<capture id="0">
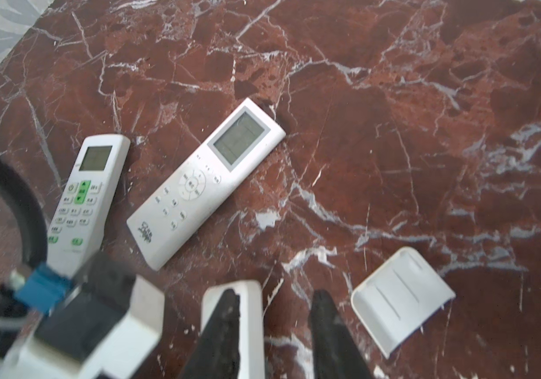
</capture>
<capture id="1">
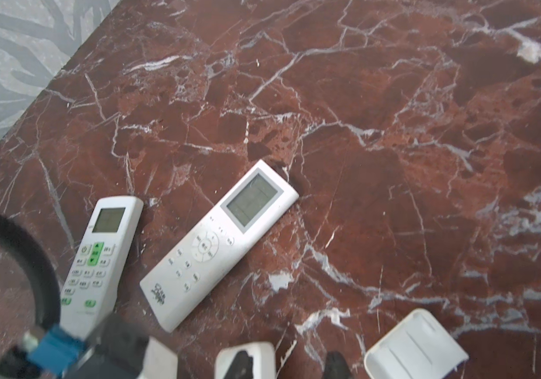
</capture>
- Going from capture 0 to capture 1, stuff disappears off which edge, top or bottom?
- bottom
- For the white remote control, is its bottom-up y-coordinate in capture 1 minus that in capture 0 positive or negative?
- negative
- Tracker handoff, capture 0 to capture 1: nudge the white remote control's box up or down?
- down
